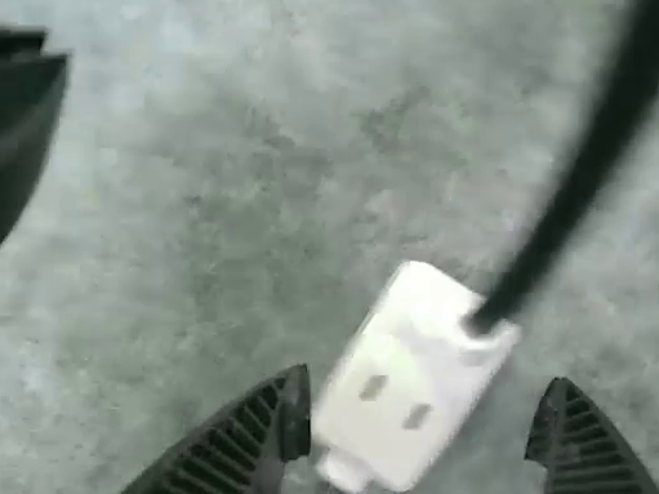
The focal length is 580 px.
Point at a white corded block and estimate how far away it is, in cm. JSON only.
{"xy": [413, 373], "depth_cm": 13.4}
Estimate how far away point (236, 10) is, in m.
0.161
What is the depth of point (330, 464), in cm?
14.4
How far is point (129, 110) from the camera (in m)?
0.162
